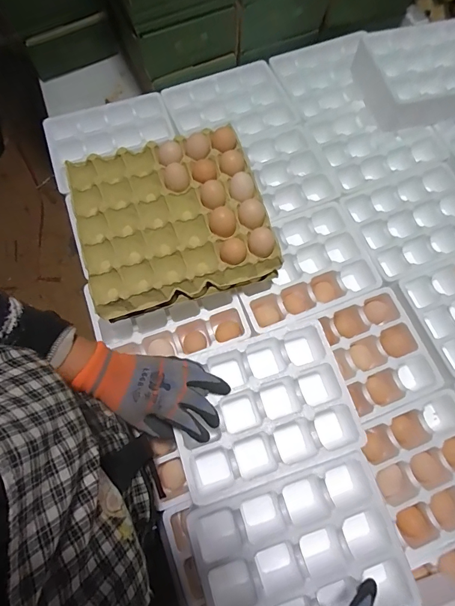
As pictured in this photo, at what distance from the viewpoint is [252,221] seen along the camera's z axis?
1.891ft

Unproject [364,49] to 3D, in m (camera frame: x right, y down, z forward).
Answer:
(0.268, -0.496, 0.712)

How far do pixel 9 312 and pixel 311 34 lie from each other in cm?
83.3

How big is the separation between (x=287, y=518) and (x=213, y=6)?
85.0 cm

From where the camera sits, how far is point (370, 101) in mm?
717

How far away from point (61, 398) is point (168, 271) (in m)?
0.32

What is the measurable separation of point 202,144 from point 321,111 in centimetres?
30.0

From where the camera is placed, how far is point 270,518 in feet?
1.63

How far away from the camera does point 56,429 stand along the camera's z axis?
0.27 meters

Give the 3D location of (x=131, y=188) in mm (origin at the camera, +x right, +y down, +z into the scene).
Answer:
(-161, -191, 610)

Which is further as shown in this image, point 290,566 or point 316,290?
point 316,290

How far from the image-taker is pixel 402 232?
668 mm

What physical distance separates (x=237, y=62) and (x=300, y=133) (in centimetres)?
21.8

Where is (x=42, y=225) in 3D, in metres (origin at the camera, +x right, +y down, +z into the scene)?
(-0.792, -0.332, 1.558)

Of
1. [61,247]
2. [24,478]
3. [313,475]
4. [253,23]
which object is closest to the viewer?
[24,478]

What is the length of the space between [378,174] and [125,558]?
715 millimetres

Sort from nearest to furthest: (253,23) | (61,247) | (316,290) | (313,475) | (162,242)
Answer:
(313,475) → (162,242) → (316,290) → (253,23) → (61,247)

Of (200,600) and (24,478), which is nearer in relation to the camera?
(24,478)

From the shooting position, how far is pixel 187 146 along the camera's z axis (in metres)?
0.61

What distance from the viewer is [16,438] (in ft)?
0.73

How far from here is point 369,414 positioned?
0.56 metres

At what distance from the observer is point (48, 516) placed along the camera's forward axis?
233mm

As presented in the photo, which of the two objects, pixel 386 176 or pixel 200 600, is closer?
pixel 200 600
